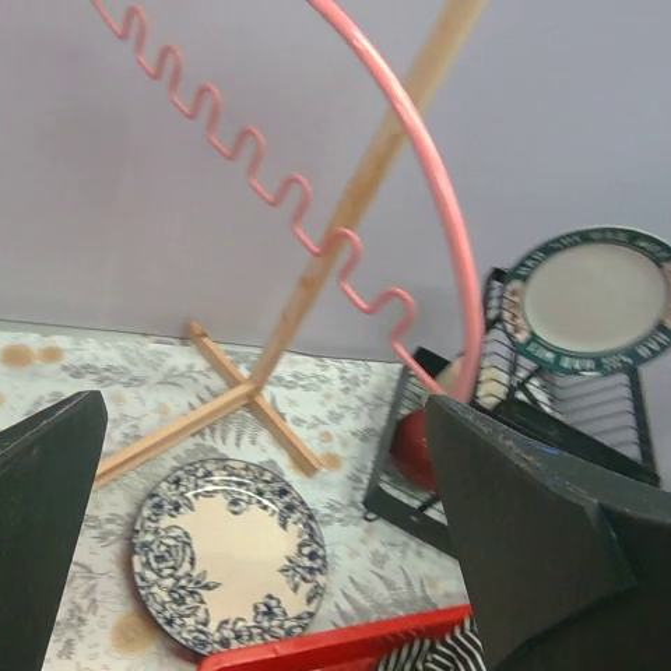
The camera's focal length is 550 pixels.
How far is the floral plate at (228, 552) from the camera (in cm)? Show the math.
Real size ≈ 21.5 cm
Endpoints: (132, 572), (320, 533)
Size in pixels = √((320 − 132)² + (572 − 533)²) = 192 px
Distance = focal length × real size / size in pixels = 550 × 21.5 / 192 = 61.6 cm
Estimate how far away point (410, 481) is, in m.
0.743
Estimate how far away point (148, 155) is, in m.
0.590
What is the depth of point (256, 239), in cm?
69.6
